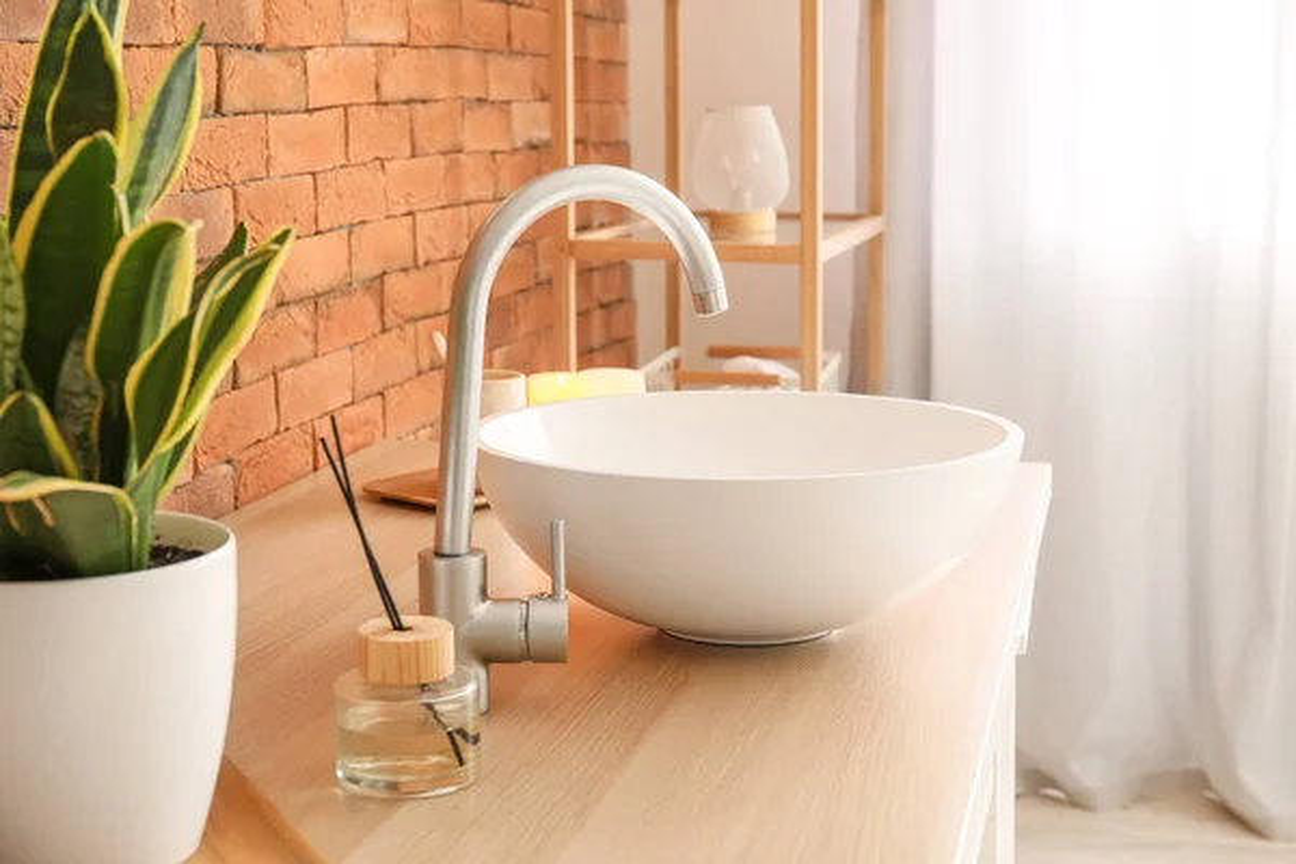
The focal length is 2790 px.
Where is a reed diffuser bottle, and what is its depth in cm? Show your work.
Pixel: (402, 690)
Endpoints: (333, 417), (424, 793)
Span in pixels = sqrt((424 - 333)**2 + (793 - 417)**2) = 387 px
Actual span ~ 23.4 cm
Depth = focal length * actual span / span in pixels = 2790 * 23.4 / 387 = 168.7 cm
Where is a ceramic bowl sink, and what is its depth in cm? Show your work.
Pixel: (748, 504)
Endpoints: (489, 495), (999, 504)
Span in pixels = sqrt((999 - 489)**2 + (504 - 495)**2) = 510 px
Actual span ~ 34.8 cm
Depth = focal length * actual span / span in pixels = 2790 * 34.8 / 510 = 190.4 cm
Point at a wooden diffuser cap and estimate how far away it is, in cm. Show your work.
Pixel: (407, 651)
Endpoints: (361, 653), (452, 649)
Span in pixels = sqrt((452 - 361)**2 + (653 - 649)**2) = 91 px
Actual span ~ 5.5 cm
Depth = focal length * actual span / span in pixels = 2790 * 5.5 / 91 = 168.6 cm
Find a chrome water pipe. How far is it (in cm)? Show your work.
Pixel: (463, 407)
Endpoints: (484, 709), (592, 165)
Span in pixels = sqrt((592 - 484)**2 + (709 - 165)**2) = 555 px
Actual span ~ 36.1 cm
Depth = focal length * actual span / span in pixels = 2790 * 36.1 / 555 = 181.5 cm
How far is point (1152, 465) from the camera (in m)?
3.540
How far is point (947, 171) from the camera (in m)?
3.546
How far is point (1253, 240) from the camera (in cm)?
342.4
